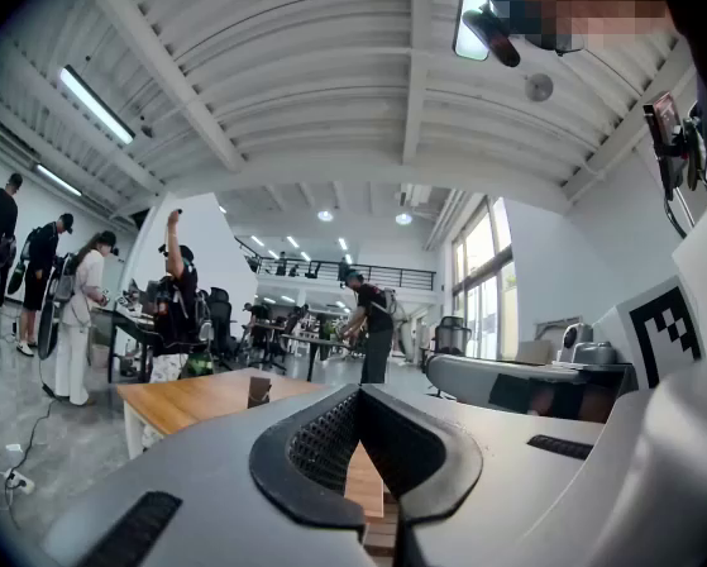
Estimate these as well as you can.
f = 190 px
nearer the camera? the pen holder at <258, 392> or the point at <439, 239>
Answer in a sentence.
For the pen holder at <258, 392> versus the point at <439, 239>, closer to the camera is the pen holder at <258, 392>.
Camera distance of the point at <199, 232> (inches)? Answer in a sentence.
The depth of the point at <199, 232> is 126.2 in.
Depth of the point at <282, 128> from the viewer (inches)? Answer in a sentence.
The point at <282, 128> lies at roughly 59.1 in from the camera.
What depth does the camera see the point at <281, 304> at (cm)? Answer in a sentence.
Relative to the camera, the point at <281, 304> sits at a depth of 713.5 cm.
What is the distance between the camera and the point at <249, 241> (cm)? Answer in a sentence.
In camera coordinates, the point at <249, 241> has a depth of 805.0 cm.
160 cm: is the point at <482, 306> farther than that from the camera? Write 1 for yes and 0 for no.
1
